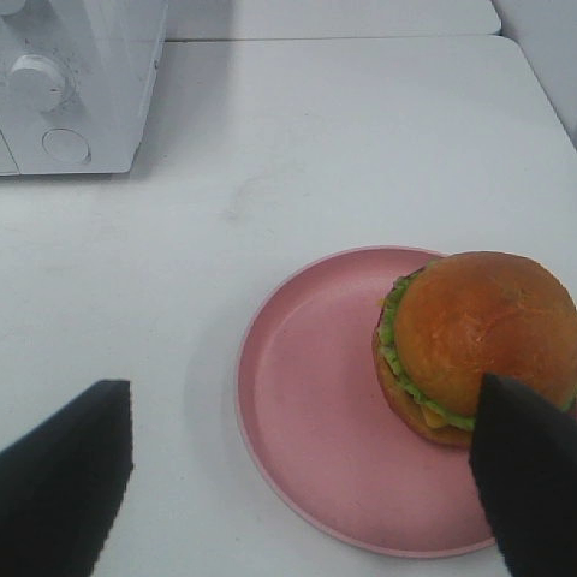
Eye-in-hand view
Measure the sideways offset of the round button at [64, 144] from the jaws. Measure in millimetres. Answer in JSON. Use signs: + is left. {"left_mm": 183}
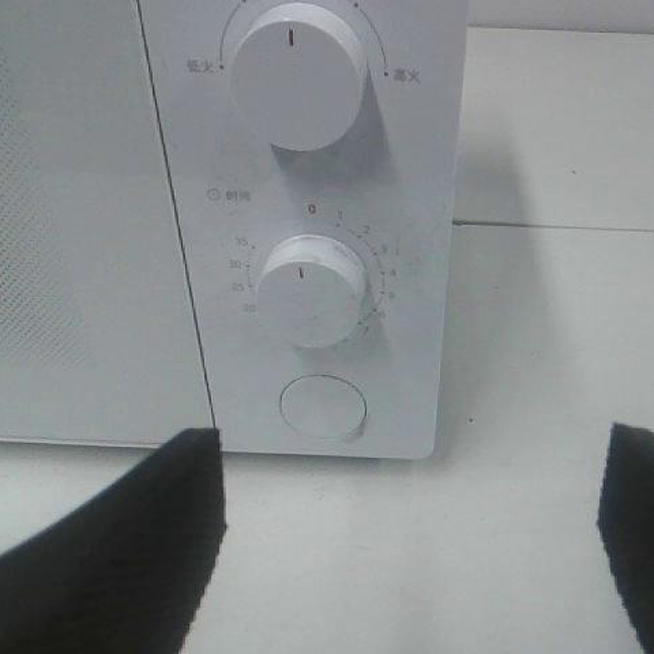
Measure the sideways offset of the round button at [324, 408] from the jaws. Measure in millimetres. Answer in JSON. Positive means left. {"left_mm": 32}
